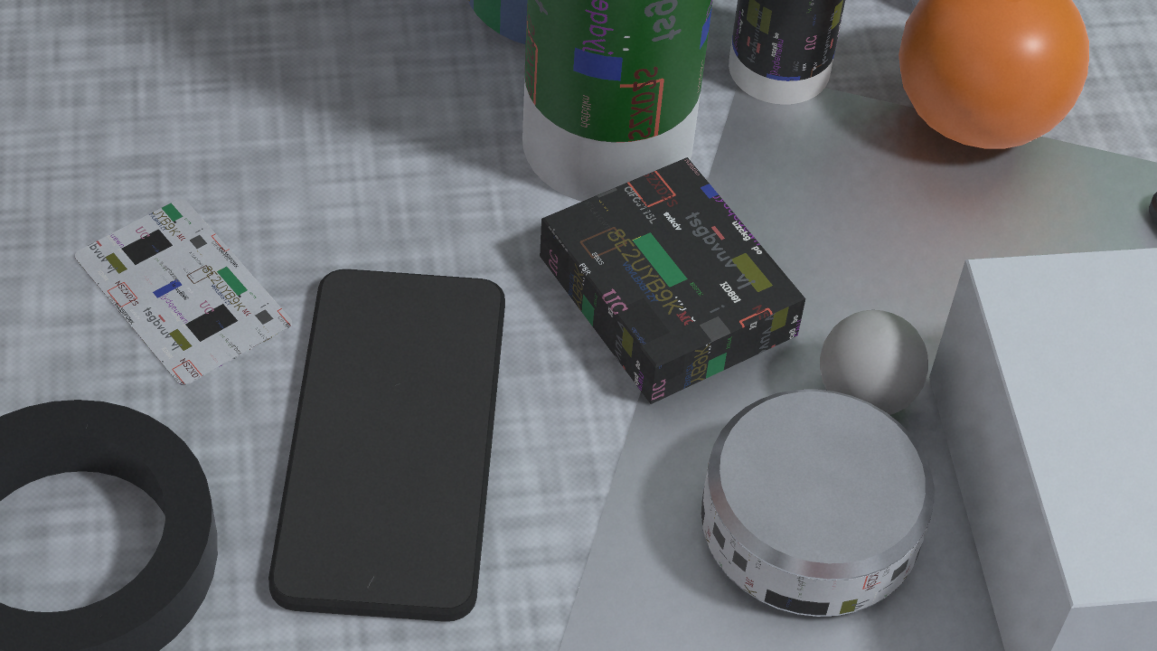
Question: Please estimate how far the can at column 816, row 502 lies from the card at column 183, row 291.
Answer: 27.9 cm

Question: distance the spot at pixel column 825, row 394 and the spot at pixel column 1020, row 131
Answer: 17.3 cm

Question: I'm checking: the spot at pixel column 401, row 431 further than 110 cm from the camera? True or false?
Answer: False

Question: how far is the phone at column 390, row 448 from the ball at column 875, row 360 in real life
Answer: 19.1 cm

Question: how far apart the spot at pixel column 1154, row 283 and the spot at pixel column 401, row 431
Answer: 29.4 cm

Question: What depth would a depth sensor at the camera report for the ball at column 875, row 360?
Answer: 78.6 cm

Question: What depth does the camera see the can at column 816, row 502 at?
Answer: 74.9 cm

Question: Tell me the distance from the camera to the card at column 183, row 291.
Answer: 84.0 cm

